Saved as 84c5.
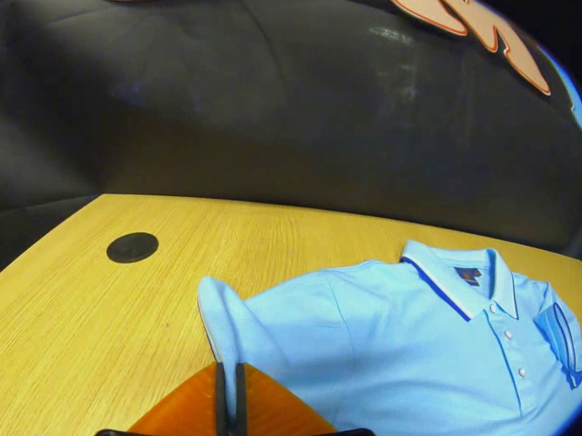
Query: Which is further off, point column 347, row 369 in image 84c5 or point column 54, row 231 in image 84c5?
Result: Point column 54, row 231 in image 84c5.
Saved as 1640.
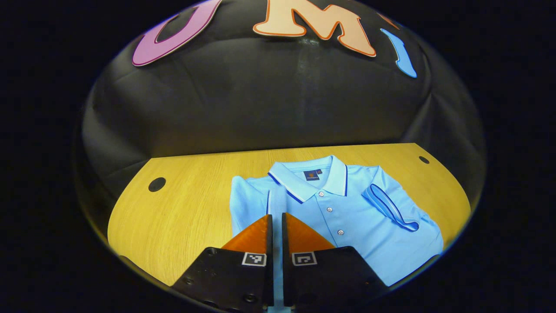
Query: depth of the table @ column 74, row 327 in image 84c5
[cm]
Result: 12.3cm.
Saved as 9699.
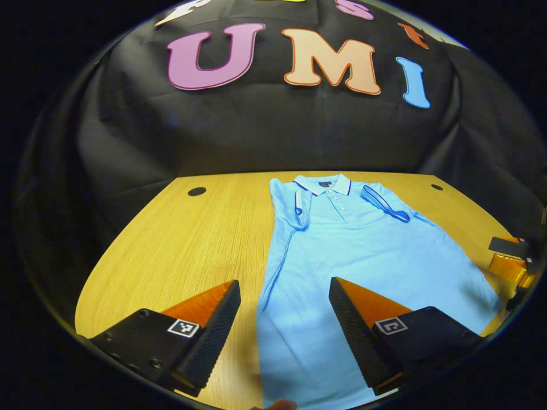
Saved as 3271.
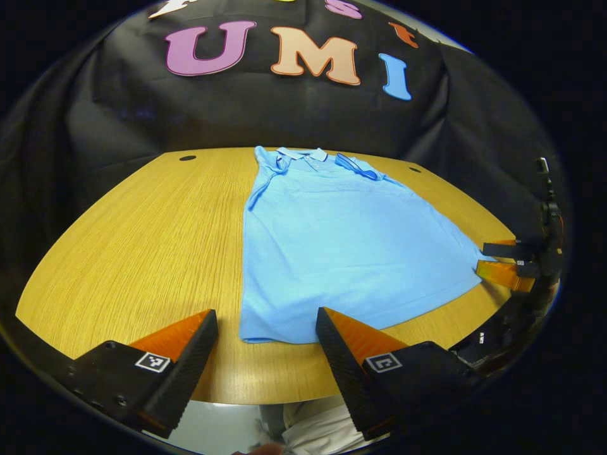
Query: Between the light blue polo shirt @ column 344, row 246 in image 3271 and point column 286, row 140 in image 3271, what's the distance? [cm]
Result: 57.2cm.
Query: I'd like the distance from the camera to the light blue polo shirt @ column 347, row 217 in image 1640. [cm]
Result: 17.5cm.
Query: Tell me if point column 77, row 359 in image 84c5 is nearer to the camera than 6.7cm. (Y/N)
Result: N.
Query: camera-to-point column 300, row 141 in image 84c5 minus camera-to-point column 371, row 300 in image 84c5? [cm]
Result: 11.0cm.
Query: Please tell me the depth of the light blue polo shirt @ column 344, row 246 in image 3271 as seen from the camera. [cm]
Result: 25.1cm.
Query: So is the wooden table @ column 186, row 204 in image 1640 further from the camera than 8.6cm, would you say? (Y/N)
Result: Y.
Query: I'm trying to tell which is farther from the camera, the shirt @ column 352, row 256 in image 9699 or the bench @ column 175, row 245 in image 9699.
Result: The bench.
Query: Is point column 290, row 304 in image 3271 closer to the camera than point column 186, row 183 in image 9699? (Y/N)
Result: Y.
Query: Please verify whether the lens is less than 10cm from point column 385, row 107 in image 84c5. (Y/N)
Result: N.
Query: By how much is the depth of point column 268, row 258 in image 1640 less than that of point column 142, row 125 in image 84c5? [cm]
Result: 21.4cm.
